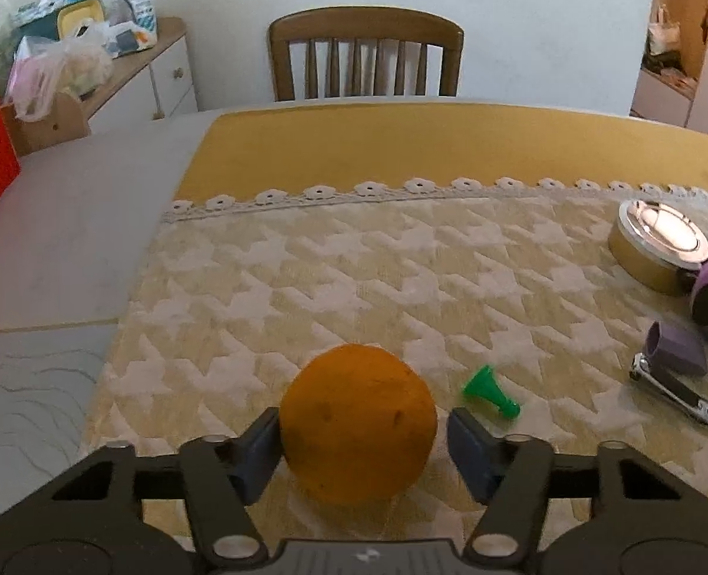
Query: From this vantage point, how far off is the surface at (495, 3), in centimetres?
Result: 91.2 cm
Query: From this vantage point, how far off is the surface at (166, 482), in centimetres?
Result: 8.6 cm
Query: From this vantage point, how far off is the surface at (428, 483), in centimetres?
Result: 15.3 cm
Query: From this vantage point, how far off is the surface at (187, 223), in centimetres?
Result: 28.1 cm
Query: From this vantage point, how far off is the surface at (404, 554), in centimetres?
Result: 5.6 cm
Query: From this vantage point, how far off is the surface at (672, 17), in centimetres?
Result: 194.2 cm
